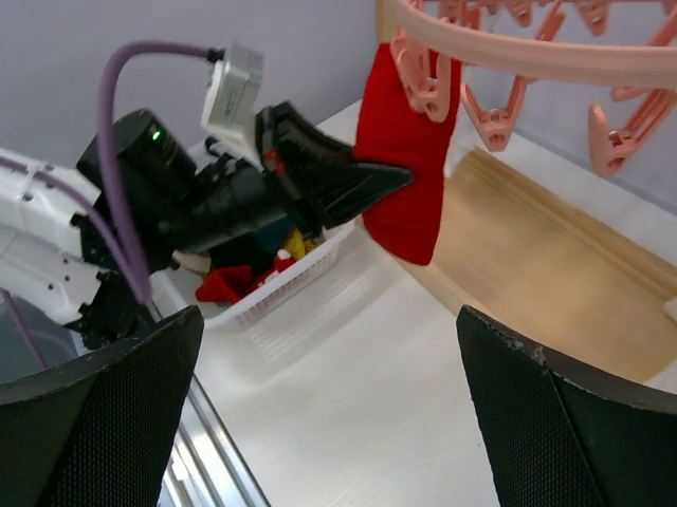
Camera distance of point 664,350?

roughly 50.7 cm

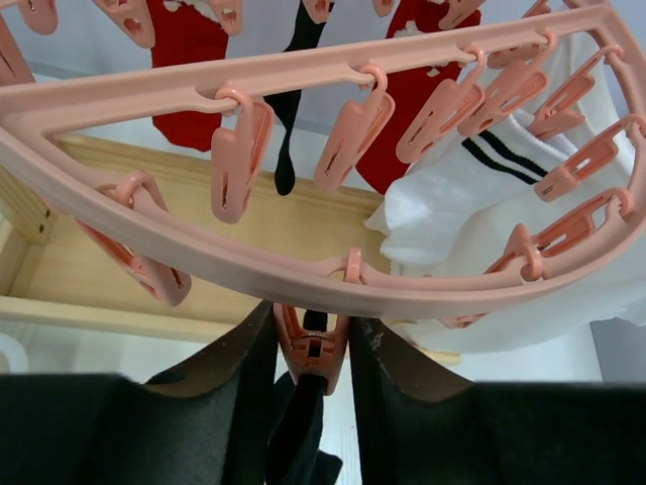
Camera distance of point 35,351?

roughly 44.2 cm

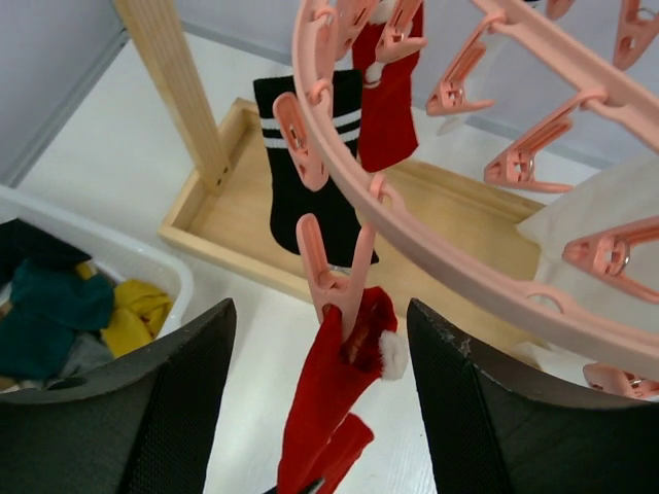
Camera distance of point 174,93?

roughly 39.5 cm

